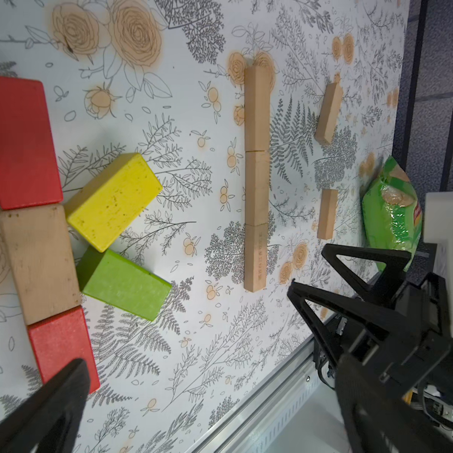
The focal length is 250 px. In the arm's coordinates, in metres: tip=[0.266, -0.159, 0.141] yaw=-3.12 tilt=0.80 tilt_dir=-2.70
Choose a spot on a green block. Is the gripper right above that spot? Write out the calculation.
Green block: pixel (112, 279)
Spot straight below the gripper: (106, 289)
Offset right in the image ~ 0.003 m
Offset up in the image ~ 0.006 m
Image right, in the arm's axes = (cos(yaw), sin(yaw)) = (cos(-3.12), sin(-3.12)) = (-1.000, -0.022)
Image up, in the arm's axes = (-sin(yaw), cos(yaw)) = (0.022, -1.000)
Move = offset right * image right + offset up * image up = 0.003 * (-1.000, -0.022) + 0.006 * (0.022, -1.000) = (-0.003, -0.006) m
New position = tip + move = (0.266, -0.159) + (-0.003, -0.006) = (0.263, -0.165) m
Length of the move = sqrt((-0.003)**2 + (-0.006)**2) = 0.007 m
Lined up (within 0.02 m)? 0.007 < 0.02, so yes
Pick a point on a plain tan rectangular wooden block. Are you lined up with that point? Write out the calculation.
Plain tan rectangular wooden block: pixel (34, 230)
Spot straight below the gripper: (106, 289)
Offset right in the image ~ -0.035 m
Offset up in the image ~ 0.041 m
Image right, in the arm's axes = (cos(yaw), sin(yaw)) = (cos(-3.12), sin(-3.12)) = (-1.000, -0.022)
Image up, in the arm's axes = (-sin(yaw), cos(yaw)) = (0.022, -1.000)
Move = offset right * image right + offset up * image up = -0.035 * (-1.000, -0.022) + 0.041 * (0.022, -1.000) = (0.036, -0.040) m
New position = tip + move = (0.266, -0.159) + (0.036, -0.040) = (0.302, -0.199) m
Length of the move = sqrt(0.036**2 + (-0.040)**2) = 0.054 m
Lined up (within 0.02 m)? 0.054 >= 0.02, so no
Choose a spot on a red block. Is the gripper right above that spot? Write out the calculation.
Red block: pixel (9, 99)
Spot straight below the gripper: (106, 289)
Offset right in the image ~ -0.040 m
Offset up in the image ~ 0.101 m
Image right, in the arm's axes = (cos(yaw), sin(yaw)) = (cos(-3.12), sin(-3.12)) = (-1.000, -0.022)
Image up, in the arm's axes = (-sin(yaw), cos(yaw)) = (0.022, -1.000)
Move = offset right * image right + offset up * image up = -0.040 * (-1.000, -0.022) + 0.101 * (0.022, -1.000) = (0.042, -0.100) m
New position = tip + move = (0.266, -0.159) + (0.042, -0.100) = (0.308, -0.259) m
Length of the move = sqrt(0.042**2 + (-0.100)**2) = 0.108 m
Lined up (within 0.02 m)? 0.108 >= 0.02, so no
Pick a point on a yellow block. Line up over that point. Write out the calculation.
Yellow block: pixel (115, 197)
Spot straight below the gripper: (106, 289)
Offset right in the image ~ 0.008 m
Offset up in the image ~ 0.055 m
Image right, in the arm's axes = (cos(yaw), sin(yaw)) = (cos(-3.12), sin(-3.12)) = (-1.000, -0.022)
Image up, in the arm's axes = (-sin(yaw), cos(yaw)) = (0.022, -1.000)
Move = offset right * image right + offset up * image up = 0.008 * (-1.000, -0.022) + 0.055 * (0.022, -1.000) = (-0.007, -0.055) m
New position = tip + move = (0.266, -0.159) + (-0.007, -0.055) = (0.259, -0.214) m
Length of the move = sqrt((-0.007)**2 + (-0.055)**2) = 0.055 m
Lined up already (within 0.02 m)? 0.055 >= 0.02, so no
